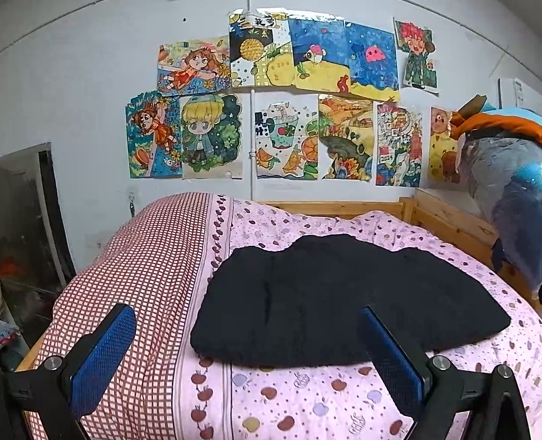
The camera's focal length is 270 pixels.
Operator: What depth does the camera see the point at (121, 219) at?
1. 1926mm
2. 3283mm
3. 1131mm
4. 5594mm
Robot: 3
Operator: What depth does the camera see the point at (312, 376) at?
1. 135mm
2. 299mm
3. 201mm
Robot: 2
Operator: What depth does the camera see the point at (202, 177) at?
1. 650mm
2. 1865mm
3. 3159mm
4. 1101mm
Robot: 4
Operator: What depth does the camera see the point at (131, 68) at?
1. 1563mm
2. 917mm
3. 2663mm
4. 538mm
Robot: 2
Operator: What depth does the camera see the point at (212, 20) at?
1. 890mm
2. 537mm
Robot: 1
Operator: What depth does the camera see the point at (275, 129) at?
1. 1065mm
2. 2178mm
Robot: 1
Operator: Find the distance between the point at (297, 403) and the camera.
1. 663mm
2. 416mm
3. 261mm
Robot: 3
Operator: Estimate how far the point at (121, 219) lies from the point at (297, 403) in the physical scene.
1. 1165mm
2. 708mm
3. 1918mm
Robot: 1
